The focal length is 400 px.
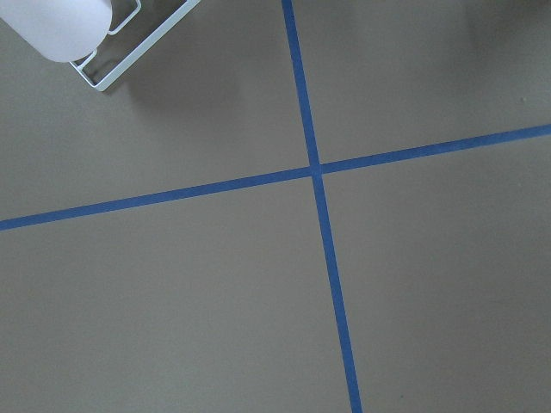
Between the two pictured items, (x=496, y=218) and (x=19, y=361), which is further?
(x=19, y=361)

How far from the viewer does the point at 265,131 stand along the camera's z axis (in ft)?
1.309

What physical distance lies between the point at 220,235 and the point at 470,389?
0.921 ft

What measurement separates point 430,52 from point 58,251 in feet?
1.390

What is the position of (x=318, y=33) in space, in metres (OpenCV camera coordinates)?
(0.042, -0.174, 0.397)

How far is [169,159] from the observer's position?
406 millimetres

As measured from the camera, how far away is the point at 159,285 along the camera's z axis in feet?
1.325

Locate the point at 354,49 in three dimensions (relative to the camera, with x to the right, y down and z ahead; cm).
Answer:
(7.7, -15.7, 39.4)

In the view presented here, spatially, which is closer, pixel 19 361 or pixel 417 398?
pixel 417 398

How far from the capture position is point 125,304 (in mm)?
406

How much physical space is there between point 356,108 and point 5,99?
366mm

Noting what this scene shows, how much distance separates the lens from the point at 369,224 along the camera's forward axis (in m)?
0.389

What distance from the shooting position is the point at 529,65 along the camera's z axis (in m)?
0.381

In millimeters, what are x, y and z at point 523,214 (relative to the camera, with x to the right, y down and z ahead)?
(234, 6, 378)

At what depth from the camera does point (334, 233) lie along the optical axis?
0.392 metres

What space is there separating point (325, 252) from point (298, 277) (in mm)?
37

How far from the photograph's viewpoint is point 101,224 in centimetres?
41.0

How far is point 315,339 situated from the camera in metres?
0.391

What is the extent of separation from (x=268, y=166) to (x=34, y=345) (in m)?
0.304

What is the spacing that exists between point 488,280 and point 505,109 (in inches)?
6.43
